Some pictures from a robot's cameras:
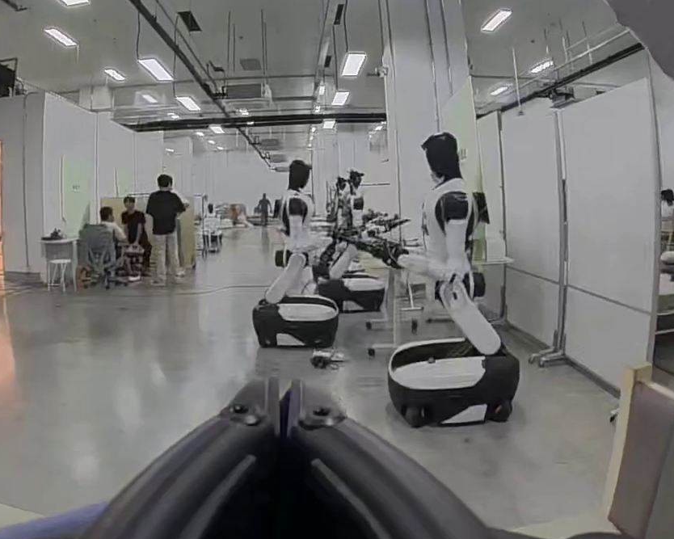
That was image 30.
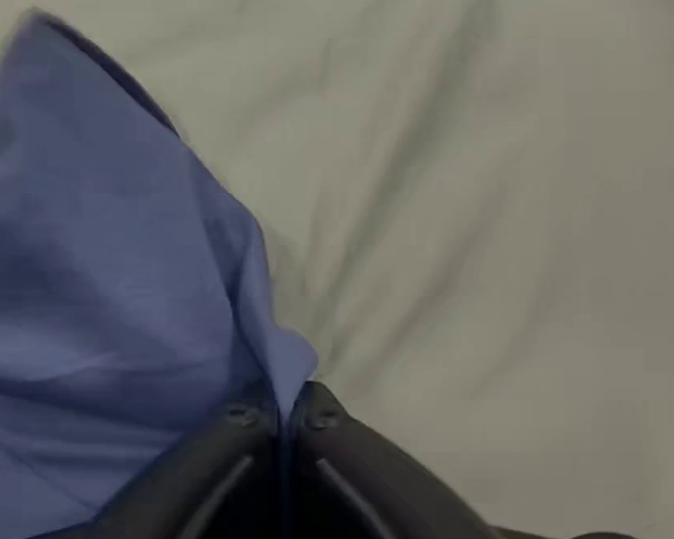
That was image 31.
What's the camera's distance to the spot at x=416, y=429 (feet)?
approximately 0.5 ft
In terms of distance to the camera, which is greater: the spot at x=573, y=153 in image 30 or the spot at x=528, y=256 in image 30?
the spot at x=528, y=256 in image 30
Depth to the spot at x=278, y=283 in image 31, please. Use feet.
approximately 0.5 ft
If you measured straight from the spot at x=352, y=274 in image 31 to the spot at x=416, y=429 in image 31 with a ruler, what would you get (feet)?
approximately 0.2 ft
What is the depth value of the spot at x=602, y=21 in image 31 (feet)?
approximately 0.9 ft
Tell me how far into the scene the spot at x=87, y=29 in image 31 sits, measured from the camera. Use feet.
approximately 0.6 ft
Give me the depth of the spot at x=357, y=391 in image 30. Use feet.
approximately 9.9 ft
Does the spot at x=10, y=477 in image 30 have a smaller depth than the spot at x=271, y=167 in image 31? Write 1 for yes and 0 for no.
0
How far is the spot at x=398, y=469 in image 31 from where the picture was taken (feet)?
approximately 0.4 ft
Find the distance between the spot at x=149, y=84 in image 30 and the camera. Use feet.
approximately 24.7 ft
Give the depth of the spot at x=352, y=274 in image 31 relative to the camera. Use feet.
approximately 0.5 ft
